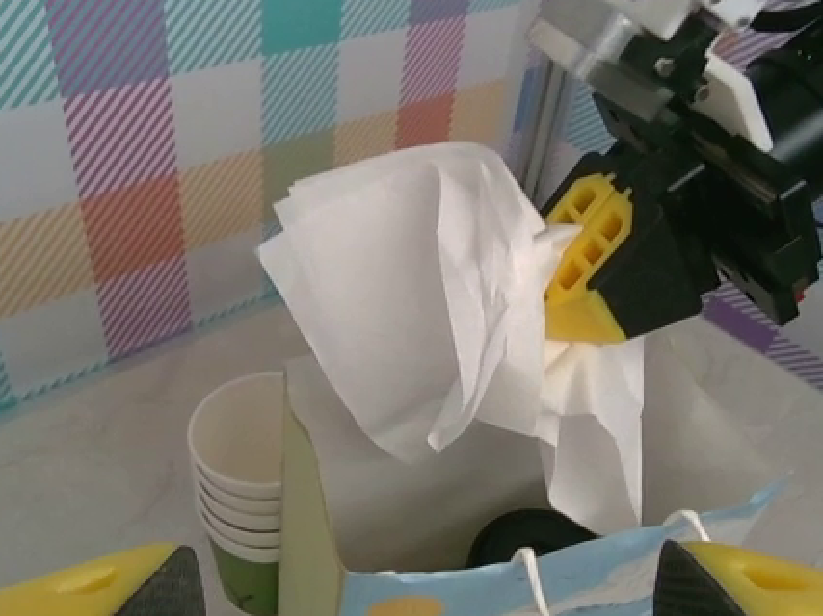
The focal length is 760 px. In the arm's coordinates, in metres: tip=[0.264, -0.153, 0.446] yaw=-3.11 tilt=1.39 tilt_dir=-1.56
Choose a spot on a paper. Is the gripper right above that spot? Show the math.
Paper: at (409, 264)
Going straight down, the gripper lands: below the picture
Gap right in the picture ≈ 0.004 m
Gap up in the picture ≈ 0.184 m
Picture right, in the arm's axes = (cos(yaw), sin(yaw)) = (cos(-3.11), sin(-3.11)) = (-1.000, -0.032)
Picture up, in the arm's axes = (-sin(yaw), cos(yaw)) = (0.032, -1.000)
Move = gap right * picture right + gap up * picture up = 0.004 * (-1.000, -0.032) + 0.184 * (0.032, -1.000) = (0.002, -0.184) m
New position = tip + move = (0.264, -0.153) + (0.002, -0.184) = (0.266, -0.337) m
Distance to move = sqrt(0.002^2 + (-0.184)^2) = 0.184 m
Lined up (within 0.02 m)? 0.184 >= 0.02, so no
